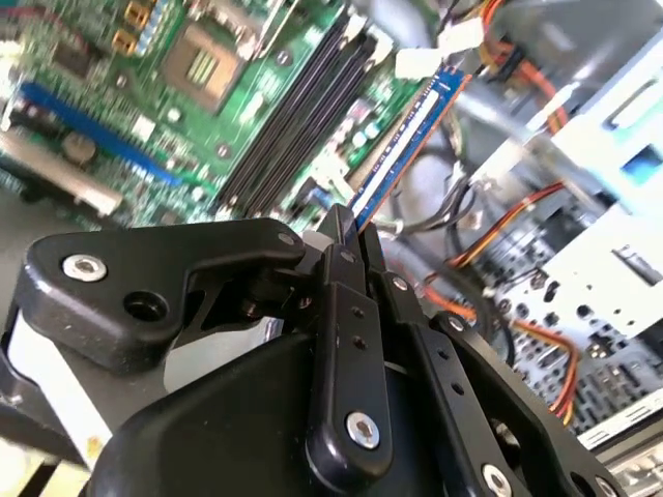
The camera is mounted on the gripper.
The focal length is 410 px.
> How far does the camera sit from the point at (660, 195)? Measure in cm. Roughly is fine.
~14cm.
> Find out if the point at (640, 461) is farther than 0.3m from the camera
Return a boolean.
False
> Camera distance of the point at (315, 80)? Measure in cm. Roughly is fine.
~26cm.
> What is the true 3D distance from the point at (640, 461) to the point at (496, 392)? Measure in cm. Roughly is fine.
~17cm.
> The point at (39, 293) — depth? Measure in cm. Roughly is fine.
~6cm.
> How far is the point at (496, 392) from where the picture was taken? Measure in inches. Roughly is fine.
~4in.
